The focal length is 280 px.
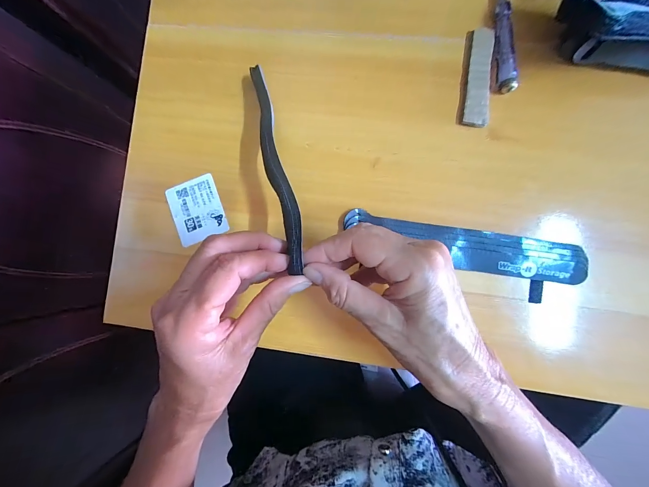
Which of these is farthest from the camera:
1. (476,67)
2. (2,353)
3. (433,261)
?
(2,353)

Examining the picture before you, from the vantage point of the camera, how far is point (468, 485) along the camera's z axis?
9.87 inches

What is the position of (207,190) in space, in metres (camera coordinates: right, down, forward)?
(-0.114, -0.051, 0.273)

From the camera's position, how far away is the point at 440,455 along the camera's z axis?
0.277 m

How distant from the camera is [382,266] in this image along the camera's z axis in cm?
15.9

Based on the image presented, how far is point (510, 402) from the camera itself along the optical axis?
0.163m

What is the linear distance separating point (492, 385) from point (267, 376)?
0.325m

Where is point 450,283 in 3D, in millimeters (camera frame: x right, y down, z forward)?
(70, 22, 157)

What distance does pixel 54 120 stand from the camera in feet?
1.182

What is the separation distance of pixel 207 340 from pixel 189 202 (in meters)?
0.163

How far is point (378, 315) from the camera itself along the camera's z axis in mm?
162

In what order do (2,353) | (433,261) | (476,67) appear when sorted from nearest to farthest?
(433,261) < (476,67) < (2,353)

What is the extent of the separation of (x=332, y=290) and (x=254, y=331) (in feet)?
0.186

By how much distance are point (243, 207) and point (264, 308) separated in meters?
0.123

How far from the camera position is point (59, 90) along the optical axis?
0.355m

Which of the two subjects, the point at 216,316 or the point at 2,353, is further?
the point at 2,353

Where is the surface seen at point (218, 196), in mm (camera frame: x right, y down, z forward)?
(-102, -46, 273)

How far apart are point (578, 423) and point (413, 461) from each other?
0.196 m

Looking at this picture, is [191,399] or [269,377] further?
[269,377]

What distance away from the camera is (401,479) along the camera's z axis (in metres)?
0.223

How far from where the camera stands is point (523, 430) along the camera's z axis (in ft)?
0.540

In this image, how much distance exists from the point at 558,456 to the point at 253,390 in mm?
346
